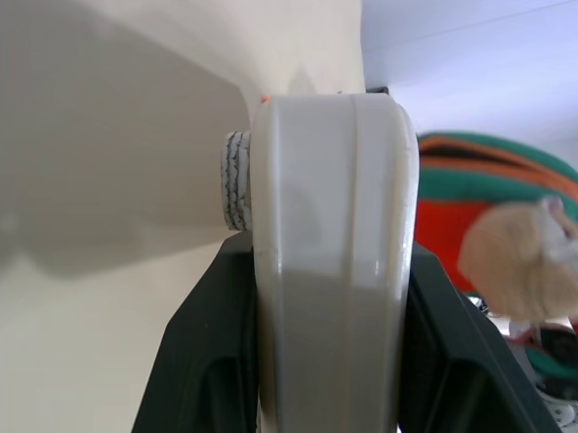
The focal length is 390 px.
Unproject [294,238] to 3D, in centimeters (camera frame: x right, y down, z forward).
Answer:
(0.1, 0.4, 6.3)

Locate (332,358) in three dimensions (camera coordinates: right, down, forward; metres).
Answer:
(0.007, 0.024, 0.065)

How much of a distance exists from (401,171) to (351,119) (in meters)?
0.012

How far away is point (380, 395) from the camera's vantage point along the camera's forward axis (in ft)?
0.215

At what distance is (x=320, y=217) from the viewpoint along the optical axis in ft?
0.208

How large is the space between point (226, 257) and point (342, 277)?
2.4 centimetres

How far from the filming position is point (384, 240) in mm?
62

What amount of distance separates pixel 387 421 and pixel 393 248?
3.1 cm

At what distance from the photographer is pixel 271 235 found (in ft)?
0.209

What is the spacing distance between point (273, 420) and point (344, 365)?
1.7cm

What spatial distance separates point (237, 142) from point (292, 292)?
1.19 inches

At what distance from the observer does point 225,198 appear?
75 mm

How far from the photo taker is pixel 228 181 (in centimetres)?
7.4

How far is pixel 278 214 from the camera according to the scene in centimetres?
6.4

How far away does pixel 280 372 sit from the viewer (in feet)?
0.217

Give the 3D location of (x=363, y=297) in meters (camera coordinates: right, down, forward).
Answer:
(0.012, 0.013, 0.063)

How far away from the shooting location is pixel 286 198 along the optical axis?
0.064 meters
